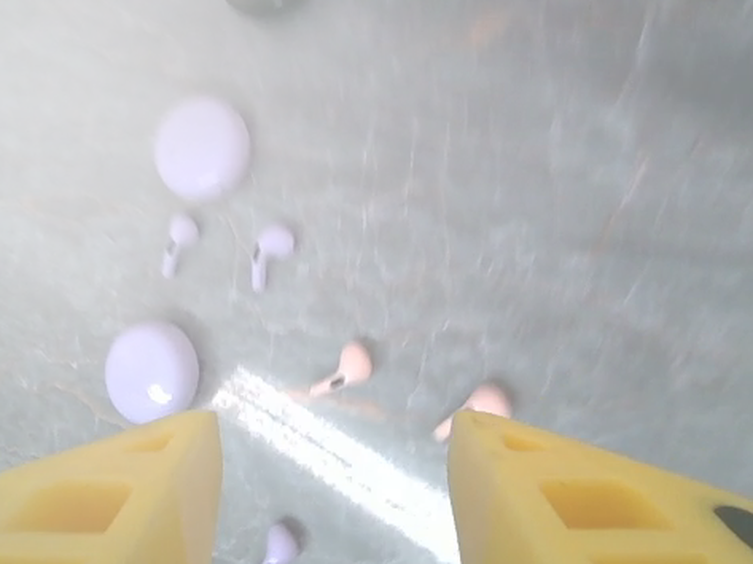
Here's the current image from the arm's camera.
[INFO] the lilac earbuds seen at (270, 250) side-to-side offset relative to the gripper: left by 29 mm
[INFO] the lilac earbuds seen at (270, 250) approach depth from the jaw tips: 174 mm
